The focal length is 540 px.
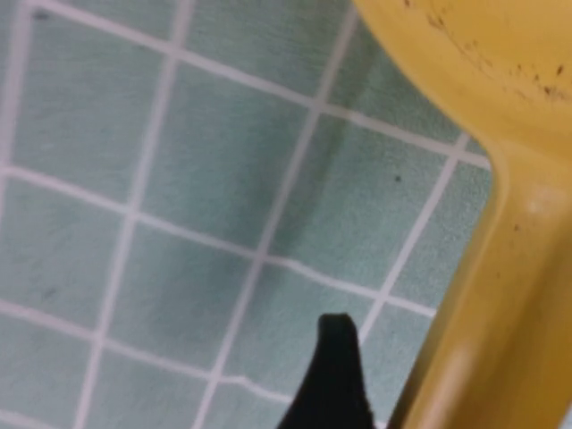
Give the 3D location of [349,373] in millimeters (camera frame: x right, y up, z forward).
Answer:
(11, -24, 87)

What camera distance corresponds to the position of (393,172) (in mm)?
161

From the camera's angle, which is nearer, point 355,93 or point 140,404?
point 355,93

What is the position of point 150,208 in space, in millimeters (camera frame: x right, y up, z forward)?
(-43, 4, 174)

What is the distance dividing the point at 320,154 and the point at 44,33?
0.09 meters

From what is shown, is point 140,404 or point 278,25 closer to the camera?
point 278,25

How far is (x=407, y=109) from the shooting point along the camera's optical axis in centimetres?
15.2

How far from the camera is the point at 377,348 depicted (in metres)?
0.19

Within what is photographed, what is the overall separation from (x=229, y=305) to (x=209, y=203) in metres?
0.04

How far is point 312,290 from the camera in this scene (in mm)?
180

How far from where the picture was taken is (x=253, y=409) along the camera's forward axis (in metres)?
0.20

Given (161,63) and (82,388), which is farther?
(82,388)

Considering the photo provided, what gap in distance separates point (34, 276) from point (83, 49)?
0.08 m

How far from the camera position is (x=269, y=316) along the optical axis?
18.7cm

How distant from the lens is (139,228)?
177mm

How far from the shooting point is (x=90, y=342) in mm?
200

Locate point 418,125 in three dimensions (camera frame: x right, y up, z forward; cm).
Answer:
(3.8, 2.8, 15.4)

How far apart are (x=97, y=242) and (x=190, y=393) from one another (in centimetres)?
6.8

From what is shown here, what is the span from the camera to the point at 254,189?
0.17 m

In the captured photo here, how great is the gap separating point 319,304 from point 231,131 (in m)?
0.07

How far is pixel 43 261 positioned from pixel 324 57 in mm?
117
